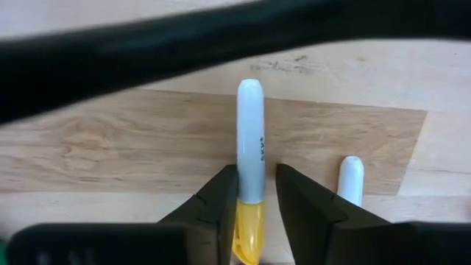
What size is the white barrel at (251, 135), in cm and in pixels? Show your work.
Real span ≈ 5.1 cm
Edges: (251, 79), (251, 203)
Apparent span = 203 − 79 = 124 px
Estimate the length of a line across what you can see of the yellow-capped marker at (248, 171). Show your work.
Real span ≈ 1.1 cm
Edges: (238, 171), (265, 172)
Apparent span = √((265 − 238)² + (172 − 171)²) = 27 px
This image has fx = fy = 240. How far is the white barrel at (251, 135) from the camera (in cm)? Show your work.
Depth = focal length × real span ÷ apparent span = 240 × 5.1 ÷ 124 = 9.9 cm
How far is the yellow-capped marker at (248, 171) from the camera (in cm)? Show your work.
Depth = focal length × real span ÷ apparent span = 240 × 1.1 ÷ 27 = 9.8 cm
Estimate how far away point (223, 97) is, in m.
0.096
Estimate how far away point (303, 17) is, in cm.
8.9
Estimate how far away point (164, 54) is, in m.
0.088
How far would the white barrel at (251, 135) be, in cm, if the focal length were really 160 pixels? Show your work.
Depth = focal length × real span ÷ apparent span = 160 × 5.1 ÷ 124 = 6.6 cm
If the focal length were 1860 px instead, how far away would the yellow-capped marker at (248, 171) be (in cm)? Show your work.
Depth = focal length × real span ÷ apparent span = 1860 × 1.1 ÷ 27 = 75.8 cm
